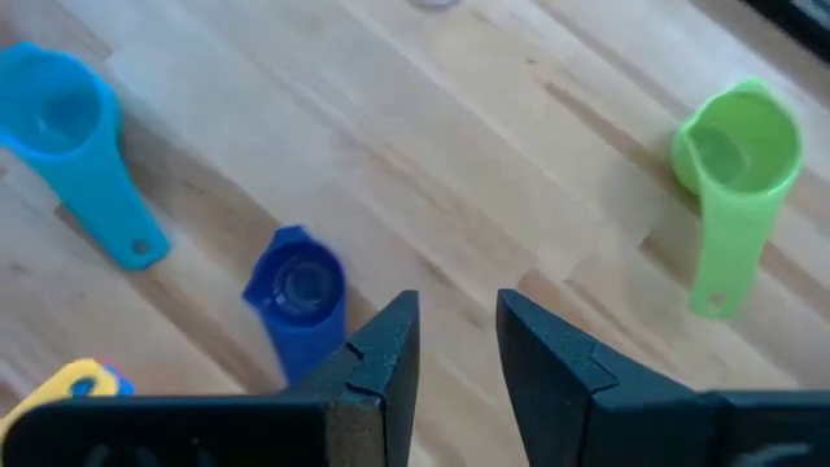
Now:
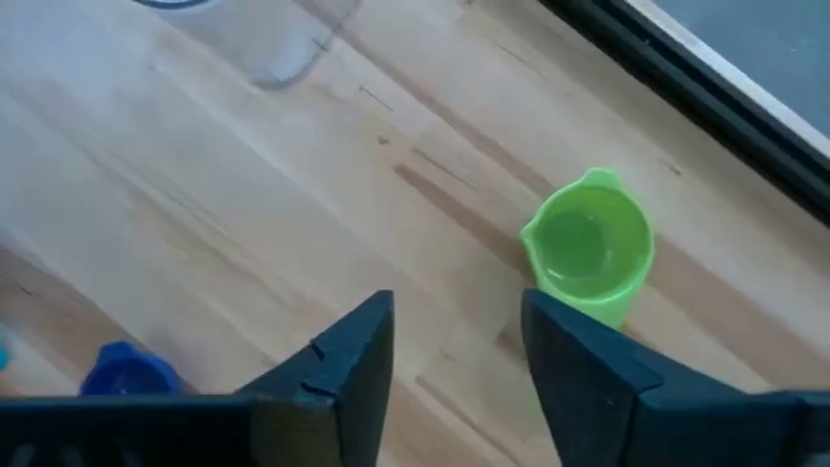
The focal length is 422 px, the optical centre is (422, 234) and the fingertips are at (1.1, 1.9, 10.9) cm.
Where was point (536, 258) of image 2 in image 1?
[695, 157]
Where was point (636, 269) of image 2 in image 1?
[785, 170]
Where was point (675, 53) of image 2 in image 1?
out of view
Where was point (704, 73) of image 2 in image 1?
out of view
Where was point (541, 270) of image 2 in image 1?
[700, 168]
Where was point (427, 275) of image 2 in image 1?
[576, 184]
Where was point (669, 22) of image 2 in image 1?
out of view
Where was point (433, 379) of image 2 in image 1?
[581, 281]
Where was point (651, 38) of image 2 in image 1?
out of view
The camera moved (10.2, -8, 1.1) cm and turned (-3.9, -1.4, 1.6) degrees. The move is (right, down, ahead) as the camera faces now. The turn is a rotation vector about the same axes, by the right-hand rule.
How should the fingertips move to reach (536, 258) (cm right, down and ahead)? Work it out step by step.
Match in image 1: (695, 157)
Lens distortion: small
Without the rotation = (695, 157) rotated by (3.9, 1.4, -1.6) degrees = (712, 117)
Shift in x = 712 - 536 = 176 px
Pixels from centre = 712 - 422 = 290 px
Depth = (focal length * move right - pixels from centre * move ahead) / shift = (422 * 10.2 - 290 * 1.1) / 176 = (4304.4 - 319) / 176 = 3985.4 / 176 = 22.6 cm
Right of the camera = (x - centre x) * depth / focal length = (536 - 422) * 22.6 / 422 = 6.1 cm
Down from the camera = (y - centre y) * depth / focal length = (258 - 234) * 22.6 / 422 = 1.3 cm
Offset = (right, down, depth) - fingertips = (6.1, 1.3, 22.6) - (1.1, 1.9, 10.9) = (5.0, -0.6, 11.7) cm
If I closed now, would that point be between the fingertips? no
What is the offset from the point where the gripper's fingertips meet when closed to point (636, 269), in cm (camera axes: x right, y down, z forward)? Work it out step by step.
Match in image 1: (785, 170)
Lens distortion: small
Without the rotation = (785, 170) rotated by (3.9, 1.4, -1.6) degrees = (806, 128)
Shift in x = 806 - 636 = 170 px
Pixels from centre = 806 - 422 = 384 px
Depth = (focal length * move right - pixels from centre * move ahead) / shift = (422 * 10.2 - 384 * 1.1) / 170 = (4304.4 - 422.4) / 170 = 3882 / 170 = 22.8 cm
Right of the camera = (x - centre x) * depth / focal length = (636 - 422) * 22.8 / 422 = 11.6 cm
Down from the camera = (y - centre y) * depth / focal length = (269 - 234) * 22.8 / 422 = 1.9 cm
Offset = (right, down, depth) - fingertips = (11.6, 1.9, 22.8) - (1.1, 1.9, 10.9) = (10.5, 0.0, 11.9) cm
If I closed now, would that point be between the fingertips? no
